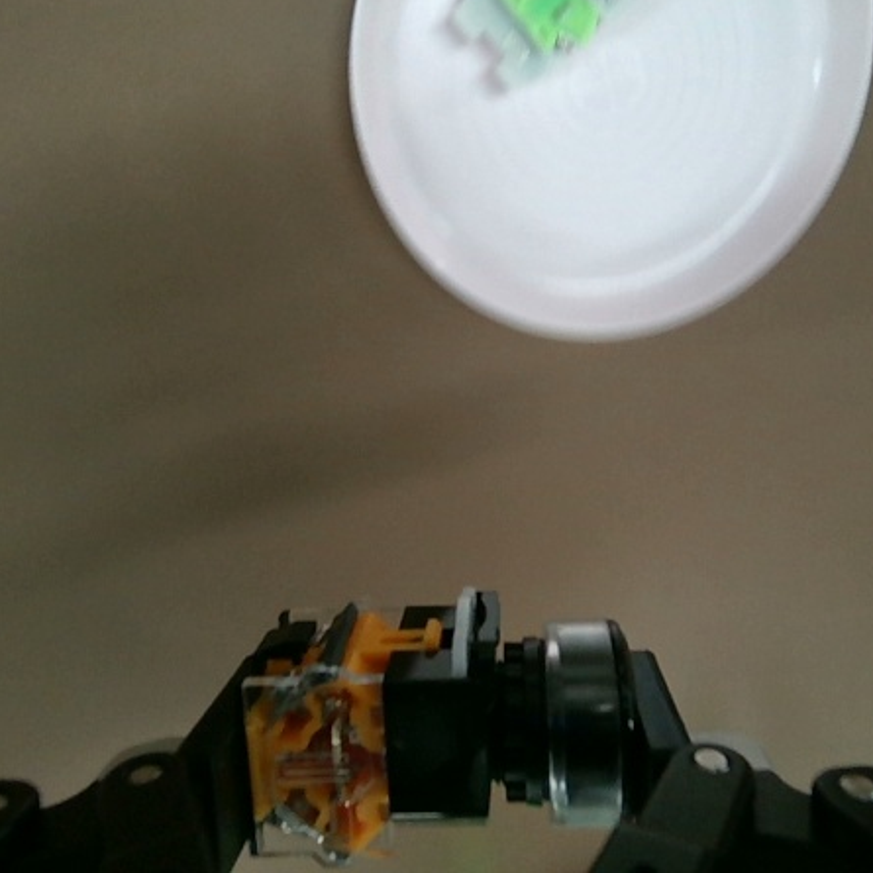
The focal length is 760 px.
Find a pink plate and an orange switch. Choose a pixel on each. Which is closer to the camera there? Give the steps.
Pink plate: at (654, 187), depth ≈ 29.6 cm
Orange switch: at (424, 736), depth ≈ 12.3 cm
Depths: 12.3 < 29.6
Closer: orange switch
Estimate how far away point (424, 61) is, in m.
0.262
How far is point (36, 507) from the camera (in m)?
0.318
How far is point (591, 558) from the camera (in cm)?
37.6
